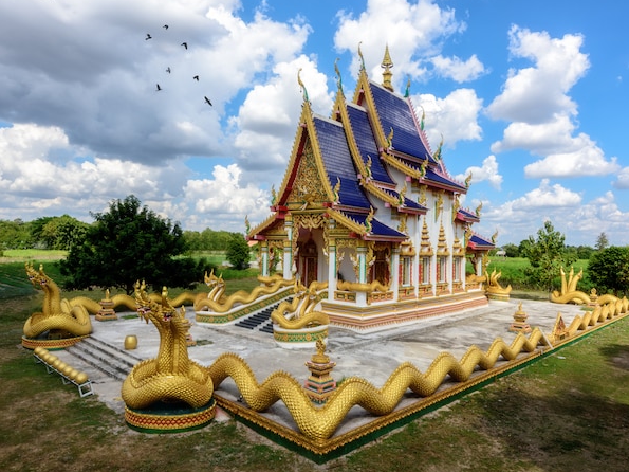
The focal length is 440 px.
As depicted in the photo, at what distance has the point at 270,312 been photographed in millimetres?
15361

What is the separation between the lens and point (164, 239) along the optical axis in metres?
19.3

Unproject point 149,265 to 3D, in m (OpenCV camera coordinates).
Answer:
(-6.79, 1.19, 17.95)

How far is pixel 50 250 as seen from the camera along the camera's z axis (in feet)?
237

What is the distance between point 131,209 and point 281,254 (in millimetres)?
7207

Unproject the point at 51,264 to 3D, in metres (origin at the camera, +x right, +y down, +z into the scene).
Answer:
(-25.72, 2.73, 42.51)

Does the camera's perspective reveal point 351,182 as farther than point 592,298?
No

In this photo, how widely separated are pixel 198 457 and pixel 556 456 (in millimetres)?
5319

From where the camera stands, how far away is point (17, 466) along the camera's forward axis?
6.02 metres

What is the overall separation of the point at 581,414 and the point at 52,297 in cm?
1344

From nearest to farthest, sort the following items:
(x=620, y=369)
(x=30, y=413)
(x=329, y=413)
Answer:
(x=329, y=413) < (x=30, y=413) < (x=620, y=369)

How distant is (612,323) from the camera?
19.0 metres

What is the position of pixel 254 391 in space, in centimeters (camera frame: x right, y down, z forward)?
(-101, 259, 732)

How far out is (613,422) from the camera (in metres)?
8.03

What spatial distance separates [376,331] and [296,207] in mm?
5432

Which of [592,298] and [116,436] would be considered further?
[592,298]

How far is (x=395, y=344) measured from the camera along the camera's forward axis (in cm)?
1278

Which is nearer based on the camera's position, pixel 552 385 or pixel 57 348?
pixel 552 385

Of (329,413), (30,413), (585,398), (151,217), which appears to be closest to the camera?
(329,413)

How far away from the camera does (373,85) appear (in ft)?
62.8

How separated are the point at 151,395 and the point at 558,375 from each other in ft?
31.5

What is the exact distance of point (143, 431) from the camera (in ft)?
23.2

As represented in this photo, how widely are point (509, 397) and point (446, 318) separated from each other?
900 centimetres
